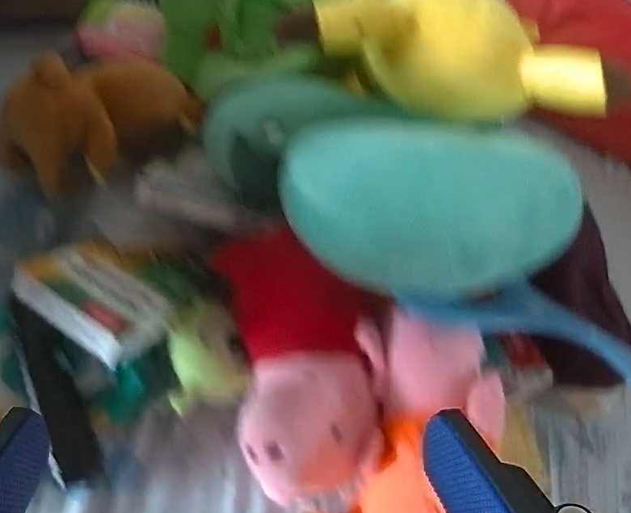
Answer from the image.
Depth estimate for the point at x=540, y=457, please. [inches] Approximately 14.5 inches.
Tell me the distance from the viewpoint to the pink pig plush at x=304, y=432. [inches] Approximately 10.4 inches.
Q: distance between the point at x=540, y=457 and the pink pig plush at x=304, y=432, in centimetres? Approximately 23.6 centimetres.
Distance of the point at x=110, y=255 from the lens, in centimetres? Approximately 33.8 centimetres.
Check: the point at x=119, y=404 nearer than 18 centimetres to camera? No.
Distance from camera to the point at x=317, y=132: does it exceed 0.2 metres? Yes.
